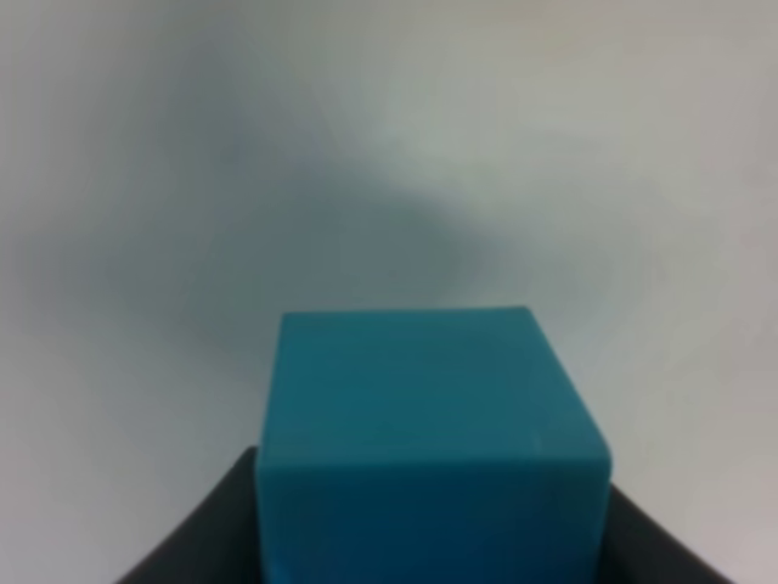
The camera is 18 centimeters above the work surface.
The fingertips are 7 centimeters off the work surface.
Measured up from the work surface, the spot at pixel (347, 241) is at 0 centimeters.
